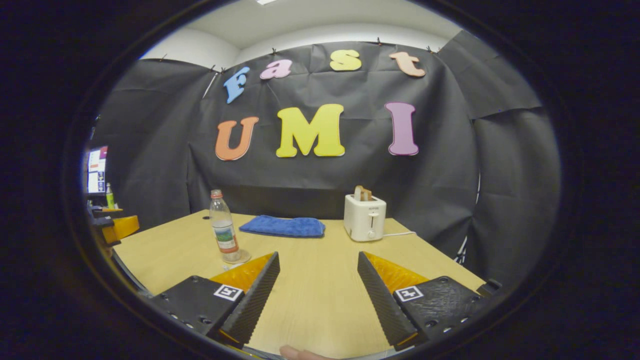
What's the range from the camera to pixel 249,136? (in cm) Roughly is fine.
83 centimeters.
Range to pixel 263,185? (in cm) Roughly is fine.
83 centimeters.
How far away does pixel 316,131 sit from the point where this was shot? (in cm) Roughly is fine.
74 centimeters.
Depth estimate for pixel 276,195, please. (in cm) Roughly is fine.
82 centimeters.
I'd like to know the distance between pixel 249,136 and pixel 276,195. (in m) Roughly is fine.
0.42 meters.
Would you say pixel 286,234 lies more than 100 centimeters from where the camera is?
No.
